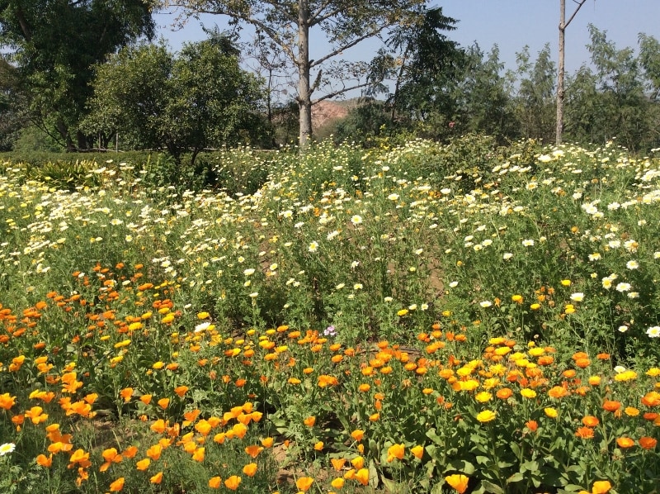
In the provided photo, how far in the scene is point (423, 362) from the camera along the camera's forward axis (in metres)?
2.64

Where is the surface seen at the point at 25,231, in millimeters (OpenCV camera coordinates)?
(-3845, -193, 7102)

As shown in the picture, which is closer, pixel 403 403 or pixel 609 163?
pixel 403 403

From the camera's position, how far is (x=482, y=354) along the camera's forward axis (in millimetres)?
3273

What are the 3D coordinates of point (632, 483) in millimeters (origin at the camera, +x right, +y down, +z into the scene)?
(1079, 844, 2004)

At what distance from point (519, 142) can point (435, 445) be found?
789cm

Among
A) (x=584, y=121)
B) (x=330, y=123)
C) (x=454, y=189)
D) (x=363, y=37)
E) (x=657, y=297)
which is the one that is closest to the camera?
(x=657, y=297)

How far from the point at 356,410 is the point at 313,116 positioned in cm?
2375

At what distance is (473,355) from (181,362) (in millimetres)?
1638

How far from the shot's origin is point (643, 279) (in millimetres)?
3336

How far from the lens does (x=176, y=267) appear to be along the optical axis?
5625 mm

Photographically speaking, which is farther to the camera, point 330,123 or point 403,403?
point 330,123

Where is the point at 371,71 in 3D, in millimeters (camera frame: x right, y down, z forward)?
(1328, -5586, 17891)

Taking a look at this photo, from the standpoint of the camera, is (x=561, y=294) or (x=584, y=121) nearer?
(x=561, y=294)

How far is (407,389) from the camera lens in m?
2.60

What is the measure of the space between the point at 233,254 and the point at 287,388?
6.68 feet

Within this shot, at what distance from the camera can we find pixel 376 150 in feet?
35.4

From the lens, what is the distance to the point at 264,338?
127 inches

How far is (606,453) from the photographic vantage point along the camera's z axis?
209 cm

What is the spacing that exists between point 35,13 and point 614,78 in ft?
91.1

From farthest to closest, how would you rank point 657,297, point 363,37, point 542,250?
1. point 363,37
2. point 542,250
3. point 657,297

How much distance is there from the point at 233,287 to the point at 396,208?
1927 mm

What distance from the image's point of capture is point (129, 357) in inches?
133
